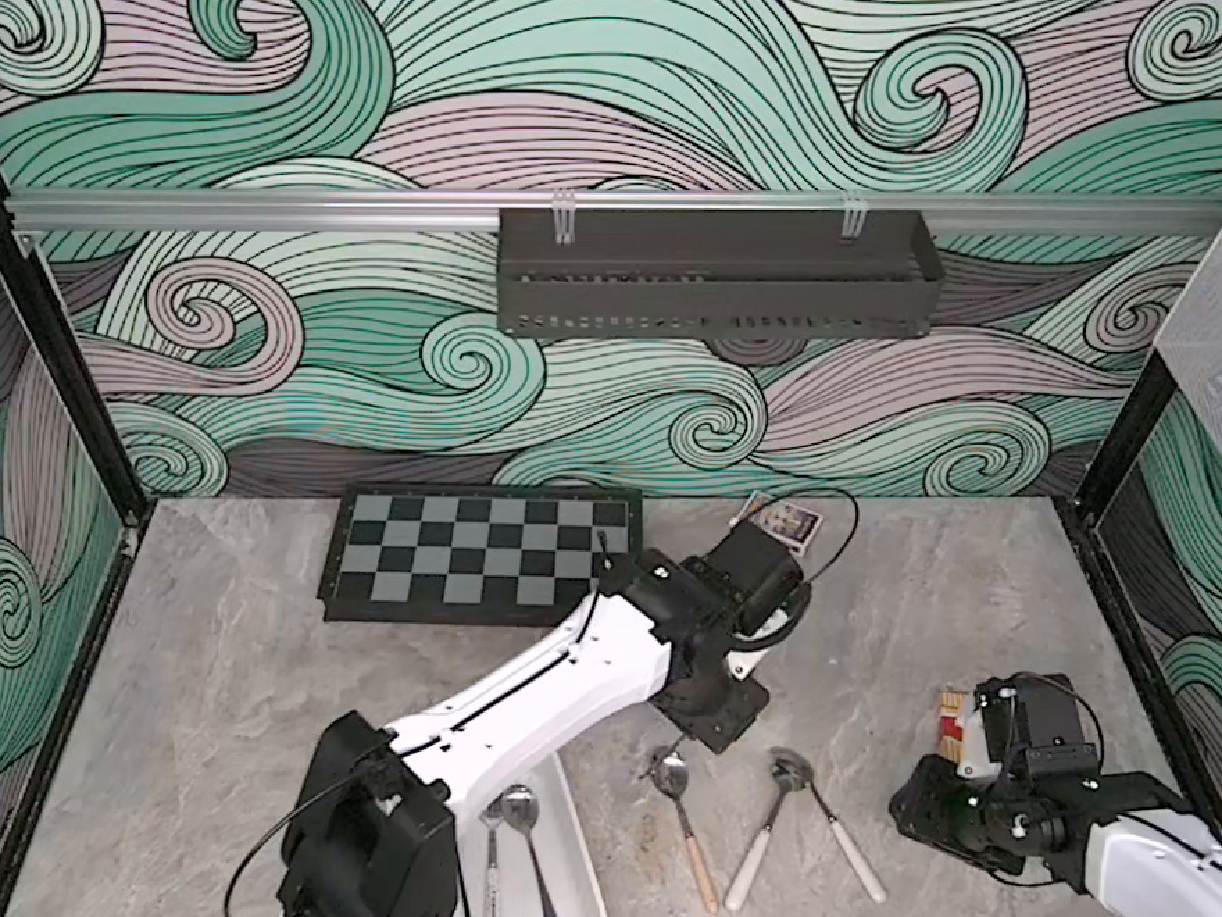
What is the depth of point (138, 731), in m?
1.033
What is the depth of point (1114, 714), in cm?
104.7
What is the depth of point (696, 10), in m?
0.854
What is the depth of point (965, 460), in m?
1.243
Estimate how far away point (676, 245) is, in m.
0.983
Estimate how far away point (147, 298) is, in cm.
106.5
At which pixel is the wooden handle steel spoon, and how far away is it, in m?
(670, 770), 0.973 m
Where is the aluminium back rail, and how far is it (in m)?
(626, 203), 0.953 m
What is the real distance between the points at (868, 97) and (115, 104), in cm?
68.1
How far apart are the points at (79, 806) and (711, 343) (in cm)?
81.0
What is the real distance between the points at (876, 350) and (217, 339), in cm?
72.8
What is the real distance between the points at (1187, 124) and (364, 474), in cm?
92.2
